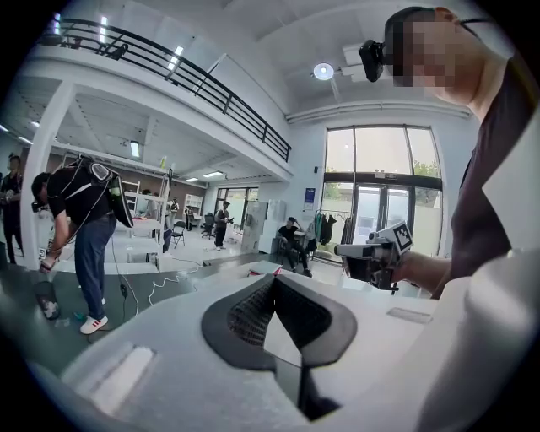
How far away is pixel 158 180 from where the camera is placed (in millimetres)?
4657

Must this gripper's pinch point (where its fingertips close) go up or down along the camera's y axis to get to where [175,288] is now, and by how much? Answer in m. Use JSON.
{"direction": "down", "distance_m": 0.932}

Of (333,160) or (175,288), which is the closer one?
(175,288)

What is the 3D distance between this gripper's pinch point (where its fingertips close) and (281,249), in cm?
373.1

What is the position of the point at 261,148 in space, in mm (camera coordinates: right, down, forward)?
(-215, -1489, 2741)

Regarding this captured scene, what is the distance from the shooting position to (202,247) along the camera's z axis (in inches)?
149.94

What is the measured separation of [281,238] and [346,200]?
2.087m

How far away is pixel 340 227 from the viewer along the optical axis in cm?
324.8

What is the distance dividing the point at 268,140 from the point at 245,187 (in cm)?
261.1

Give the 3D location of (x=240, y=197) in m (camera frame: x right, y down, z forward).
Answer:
(-1.418, -0.673, 5.652)

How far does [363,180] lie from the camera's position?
9.836 ft

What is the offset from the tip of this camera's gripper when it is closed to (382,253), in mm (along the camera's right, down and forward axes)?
(251, 42, 123)

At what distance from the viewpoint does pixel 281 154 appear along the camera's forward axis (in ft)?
12.672

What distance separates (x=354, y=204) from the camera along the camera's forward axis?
10.128 ft

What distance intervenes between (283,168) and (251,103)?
199.8 cm

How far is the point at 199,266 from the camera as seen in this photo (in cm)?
258.1

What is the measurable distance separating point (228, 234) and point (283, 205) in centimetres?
293.6

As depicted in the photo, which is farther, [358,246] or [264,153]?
[264,153]

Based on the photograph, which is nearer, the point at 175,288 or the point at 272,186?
the point at 175,288

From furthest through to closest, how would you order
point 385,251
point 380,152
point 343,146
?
point 343,146, point 380,152, point 385,251

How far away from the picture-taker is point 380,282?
219 mm

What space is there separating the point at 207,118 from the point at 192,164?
2.878 metres

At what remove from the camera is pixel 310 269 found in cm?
281.8

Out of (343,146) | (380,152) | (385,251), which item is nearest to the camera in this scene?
(385,251)

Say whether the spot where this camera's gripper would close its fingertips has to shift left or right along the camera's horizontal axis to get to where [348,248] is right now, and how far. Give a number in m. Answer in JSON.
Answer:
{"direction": "right", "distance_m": 0.170}

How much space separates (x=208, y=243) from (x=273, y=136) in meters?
4.261

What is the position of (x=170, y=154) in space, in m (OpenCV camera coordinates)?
(-3.102, -1.775, 3.095)
